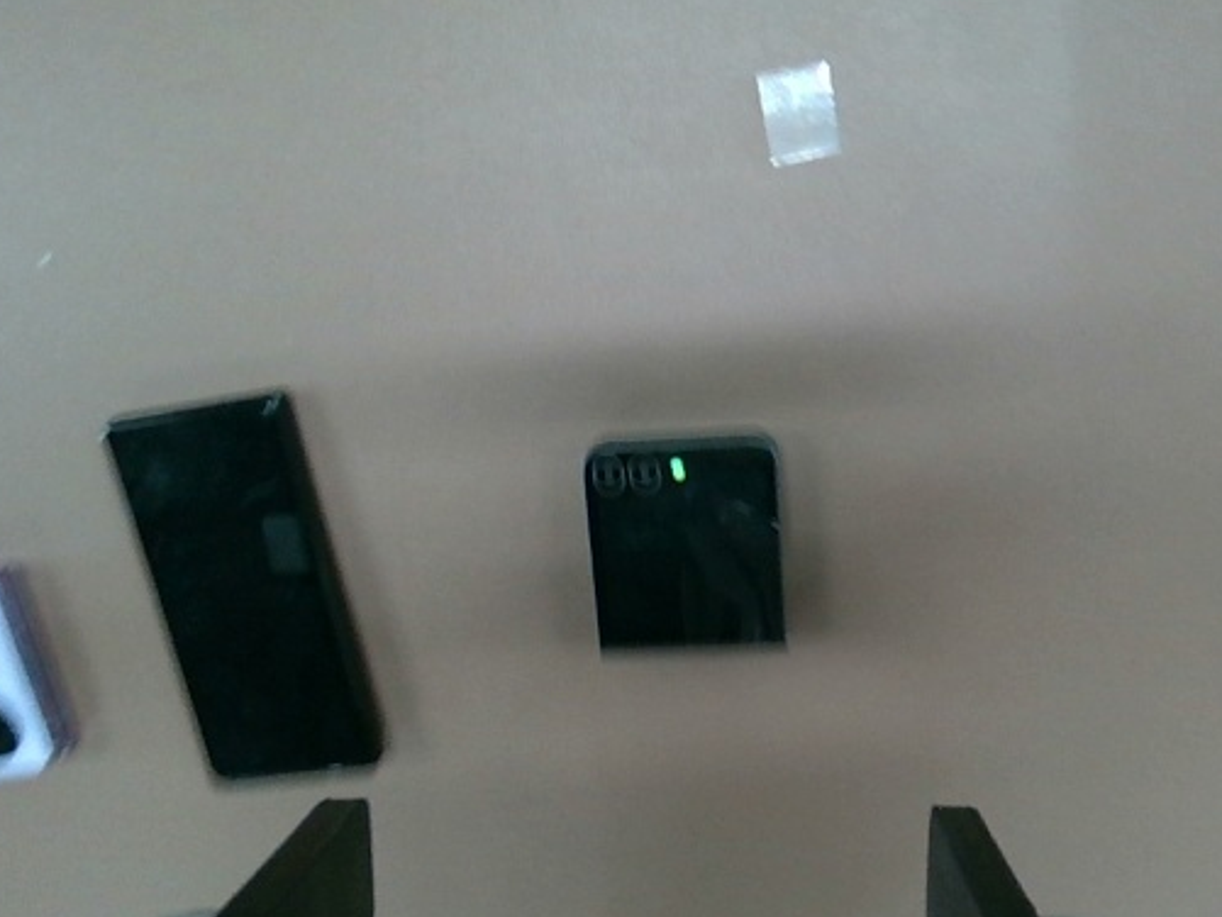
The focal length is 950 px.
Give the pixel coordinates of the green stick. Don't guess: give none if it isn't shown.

none

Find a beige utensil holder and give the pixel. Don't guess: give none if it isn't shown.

none

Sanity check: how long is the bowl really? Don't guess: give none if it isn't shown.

none

Give the pixel coordinates of the long slim black slab phone. Don't guess: give none if it isn't shown.

(245, 586)

